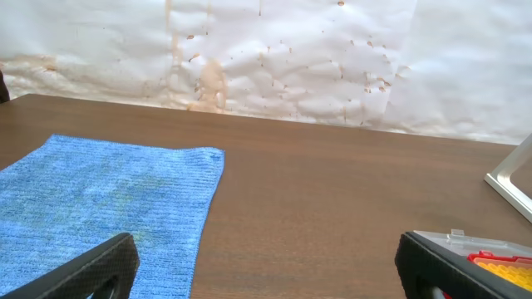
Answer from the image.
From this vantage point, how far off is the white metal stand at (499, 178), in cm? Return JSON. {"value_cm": 44.8}
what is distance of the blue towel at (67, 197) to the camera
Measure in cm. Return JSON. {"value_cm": 33.4}
